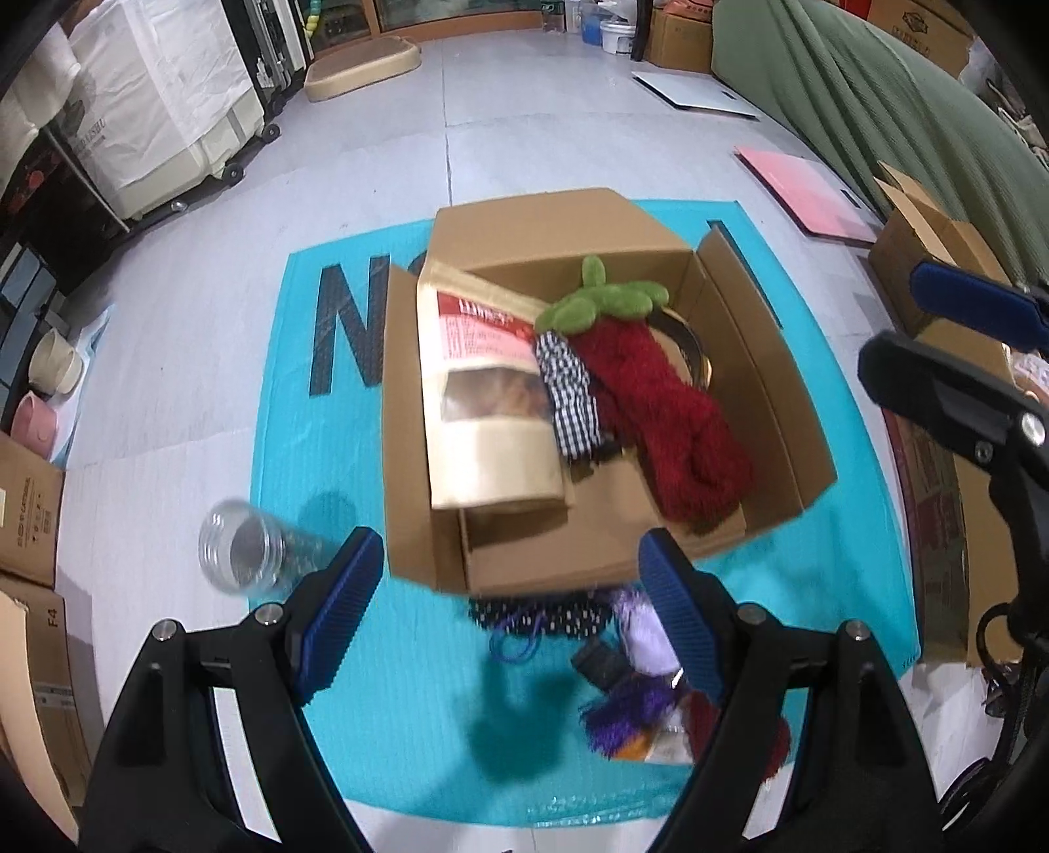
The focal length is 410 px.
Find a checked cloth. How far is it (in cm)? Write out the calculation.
Position in the image: (571, 401)
Endpoints: (555, 332), (588, 461)
Size in the image = √((588 − 555)² + (461 − 332)²) = 133 px
Physical size ≈ 9.9 cm
Distance from the camera = focal length × physical size ÷ size in the image = 410 × 9.9 ÷ 133 = 30.5 cm
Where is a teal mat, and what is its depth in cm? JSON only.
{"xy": [407, 657], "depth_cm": 27.0}
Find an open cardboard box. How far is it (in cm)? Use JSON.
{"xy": [774, 420], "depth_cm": 24.0}
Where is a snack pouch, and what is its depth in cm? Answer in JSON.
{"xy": [486, 401], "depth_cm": 26.3}
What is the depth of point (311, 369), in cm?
38.2
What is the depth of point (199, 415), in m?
0.386
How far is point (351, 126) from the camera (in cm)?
69.2
